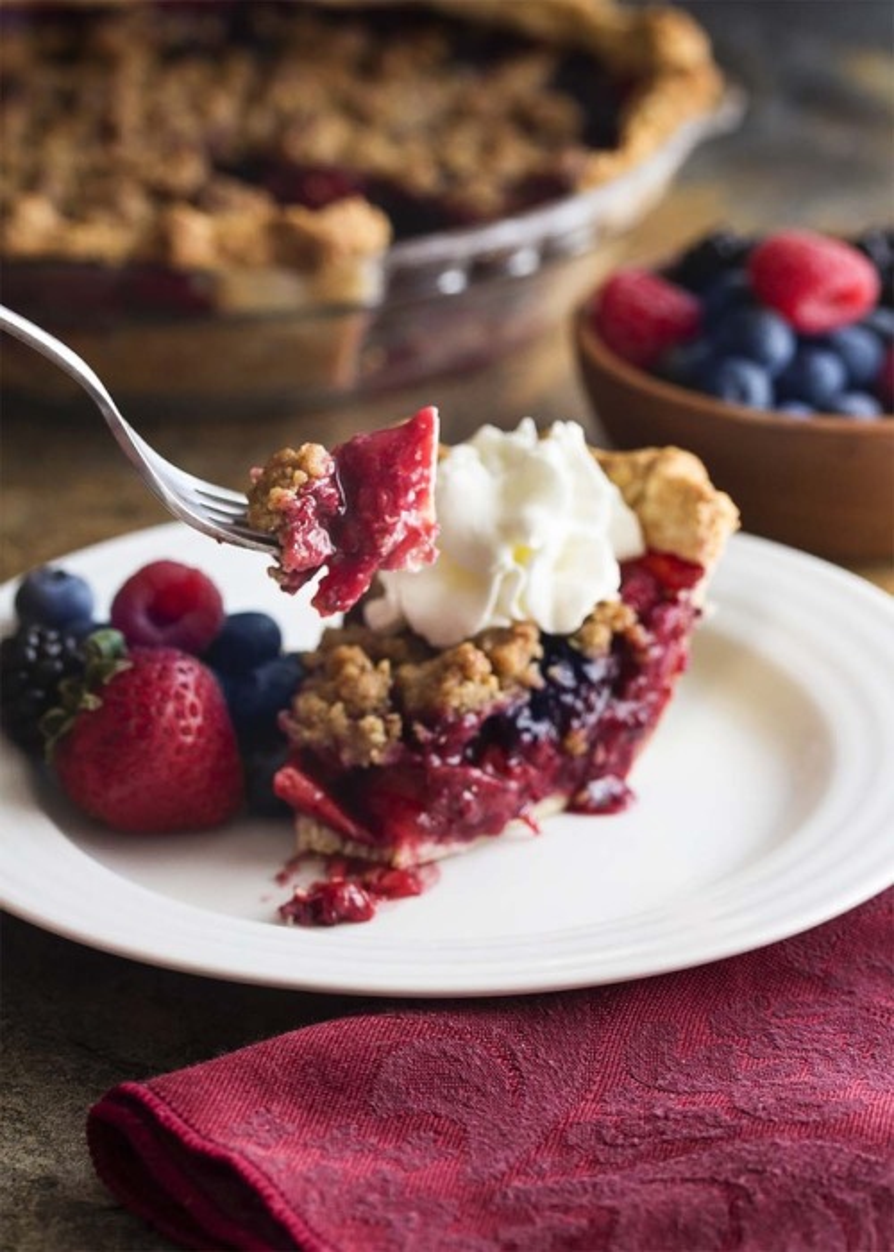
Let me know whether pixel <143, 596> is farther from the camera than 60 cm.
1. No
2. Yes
1
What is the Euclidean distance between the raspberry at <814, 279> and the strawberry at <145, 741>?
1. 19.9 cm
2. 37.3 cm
1
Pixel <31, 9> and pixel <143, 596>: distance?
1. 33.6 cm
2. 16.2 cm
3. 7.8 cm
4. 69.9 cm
1
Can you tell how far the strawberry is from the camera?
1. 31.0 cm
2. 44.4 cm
2
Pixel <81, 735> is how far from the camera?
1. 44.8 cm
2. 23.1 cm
1
